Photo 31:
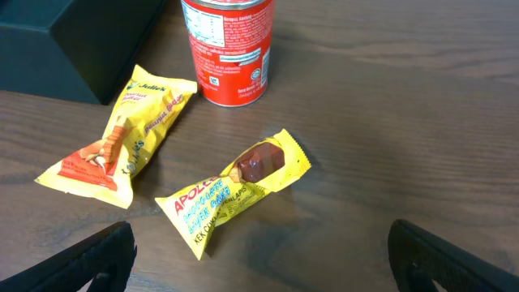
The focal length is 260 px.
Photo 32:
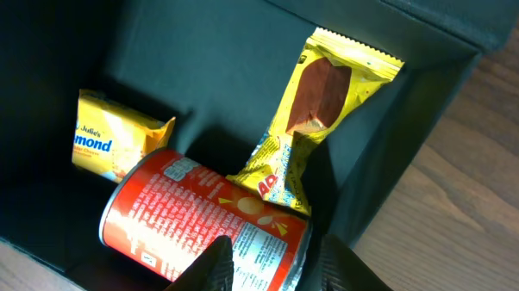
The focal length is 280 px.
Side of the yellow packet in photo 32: right.
